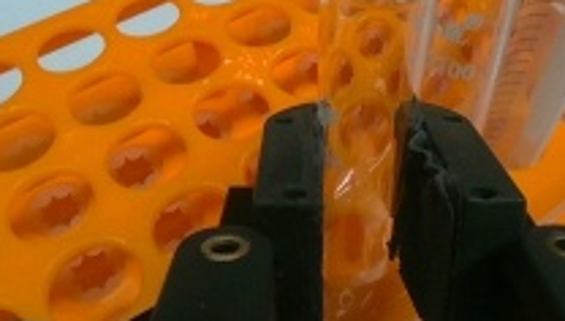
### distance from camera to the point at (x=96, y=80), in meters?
0.152 m, roughly.

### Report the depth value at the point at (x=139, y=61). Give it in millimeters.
Looks like 154 mm.

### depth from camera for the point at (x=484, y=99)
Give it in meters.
It's 0.106 m away.

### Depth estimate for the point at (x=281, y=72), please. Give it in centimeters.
About 15.2 cm from the camera.

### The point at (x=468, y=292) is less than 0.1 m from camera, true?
yes

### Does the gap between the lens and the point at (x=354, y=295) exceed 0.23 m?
no

